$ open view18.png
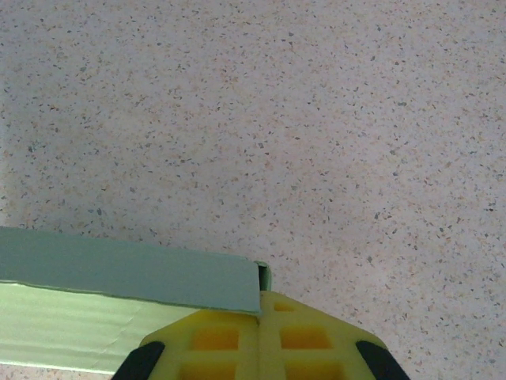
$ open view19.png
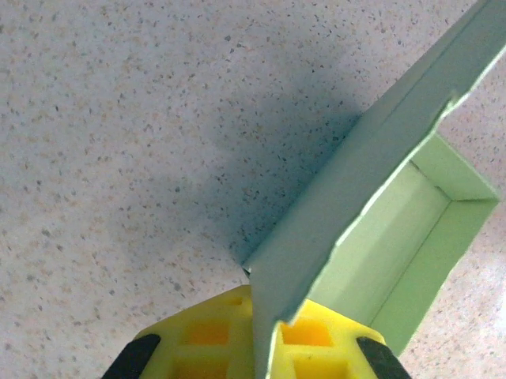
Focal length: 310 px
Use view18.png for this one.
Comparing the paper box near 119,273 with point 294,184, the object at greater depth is point 294,184.
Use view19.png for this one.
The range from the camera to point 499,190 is 27.7 cm.
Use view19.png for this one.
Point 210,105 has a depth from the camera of 20.8 cm.
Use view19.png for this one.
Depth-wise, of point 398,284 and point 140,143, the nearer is point 140,143.
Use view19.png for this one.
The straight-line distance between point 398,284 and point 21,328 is 24.6 cm.
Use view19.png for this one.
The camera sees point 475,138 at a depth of 27.0 cm.
